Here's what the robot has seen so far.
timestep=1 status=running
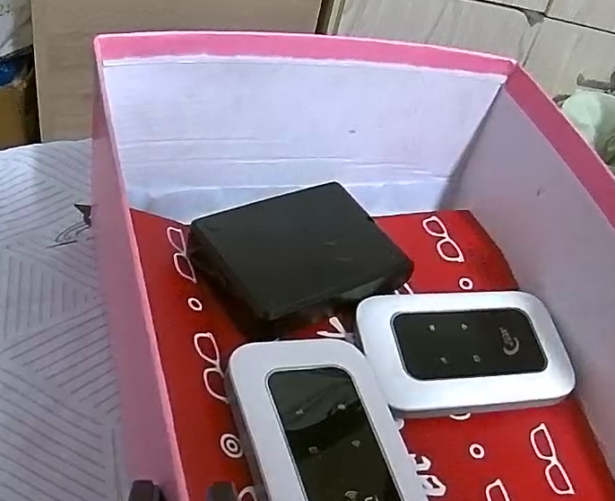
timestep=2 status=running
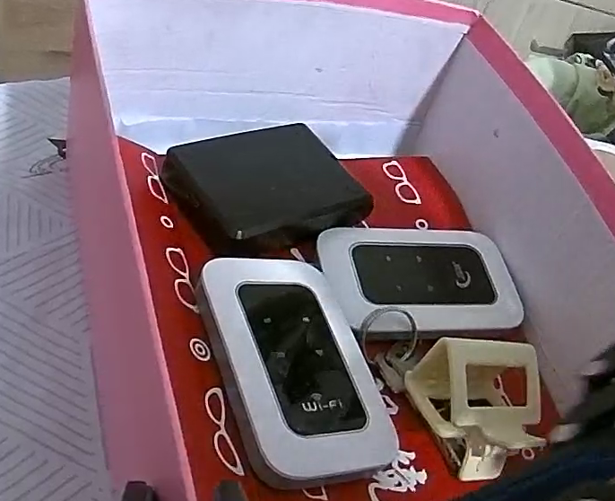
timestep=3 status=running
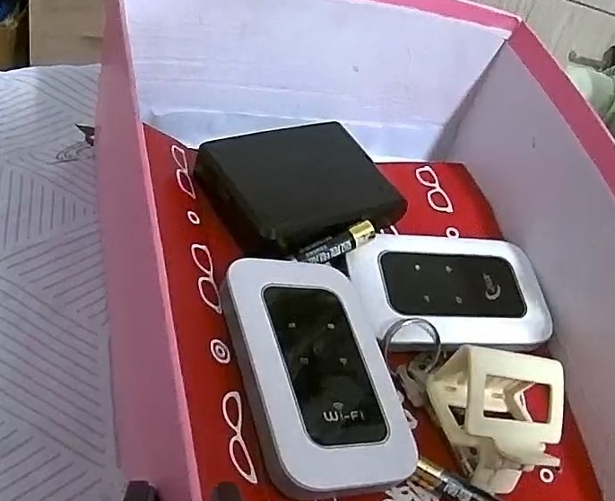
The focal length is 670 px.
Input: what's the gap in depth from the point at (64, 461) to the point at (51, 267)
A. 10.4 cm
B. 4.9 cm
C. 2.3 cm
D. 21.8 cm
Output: B.
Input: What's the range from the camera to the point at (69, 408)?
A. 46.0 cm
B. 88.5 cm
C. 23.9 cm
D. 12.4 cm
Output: C.
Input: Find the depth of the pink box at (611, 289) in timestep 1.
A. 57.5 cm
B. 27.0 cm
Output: B.
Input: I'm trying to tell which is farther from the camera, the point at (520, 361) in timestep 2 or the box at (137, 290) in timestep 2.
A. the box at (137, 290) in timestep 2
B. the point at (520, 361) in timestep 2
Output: B.
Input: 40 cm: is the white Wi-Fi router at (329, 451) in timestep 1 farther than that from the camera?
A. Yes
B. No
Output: B.
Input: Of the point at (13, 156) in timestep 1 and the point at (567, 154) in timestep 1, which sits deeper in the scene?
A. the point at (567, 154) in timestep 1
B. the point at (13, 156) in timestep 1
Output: B.
